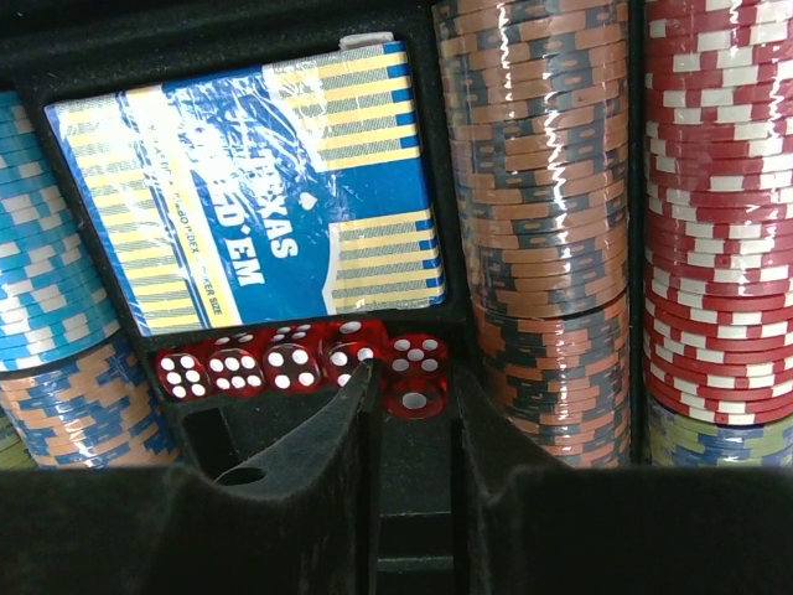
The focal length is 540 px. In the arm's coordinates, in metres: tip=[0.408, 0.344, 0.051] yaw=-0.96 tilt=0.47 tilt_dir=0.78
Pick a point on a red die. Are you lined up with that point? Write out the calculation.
Red die: pixel (415, 360)
Where the gripper would land: (420, 368)
Gap right in the picture ≈ -0.002 m
Gap up in the picture ≈ 0.003 m
Picture right, in the arm's axes = (cos(yaw), sin(yaw)) = (cos(-0.96), sin(-0.96)) = (0.574, -0.819)
Picture up, in the arm's axes = (-sin(yaw), cos(yaw)) = (0.819, 0.574)
Move = gap right × picture right + gap up × picture up = -0.002 × (0.574, -0.819) + 0.003 × (0.819, 0.574) = (0.001, 0.003) m
New position = tip + move = (0.408, 0.344) + (0.001, 0.003) = (0.409, 0.347) m
Length of the move = √(0.001² + 0.003²) = 0.003 m
Lined up (within 0.02 m)? 0.003 < 0.02, so yes
